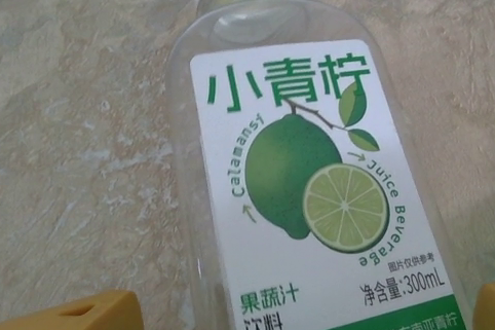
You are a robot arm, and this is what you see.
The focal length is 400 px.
Suppose the robot wants the lime-juice bottle seen at [326, 222] dead centre in its view. Should it rotate the camera left or right? right
I want a half-size crop that includes the lime-juice bottle seen at [326, 222]. Which half do I discard, left or right? left
